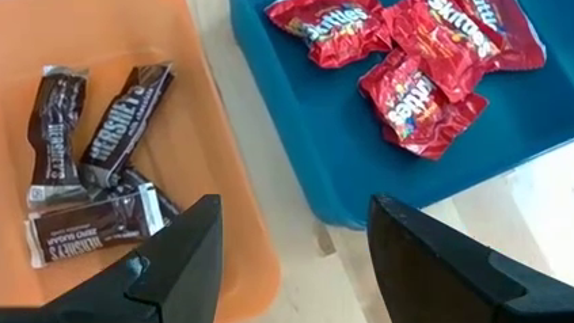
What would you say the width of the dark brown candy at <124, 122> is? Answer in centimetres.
Approx. 2.7 centimetres.
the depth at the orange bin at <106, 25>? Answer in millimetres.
Approx. 261 millimetres.
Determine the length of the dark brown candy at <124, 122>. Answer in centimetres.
Approx. 8.1 centimetres.
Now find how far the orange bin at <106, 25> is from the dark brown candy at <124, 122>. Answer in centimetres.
Approx. 5.9 centimetres.
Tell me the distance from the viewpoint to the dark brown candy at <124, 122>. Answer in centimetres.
Approx. 25.8 centimetres.
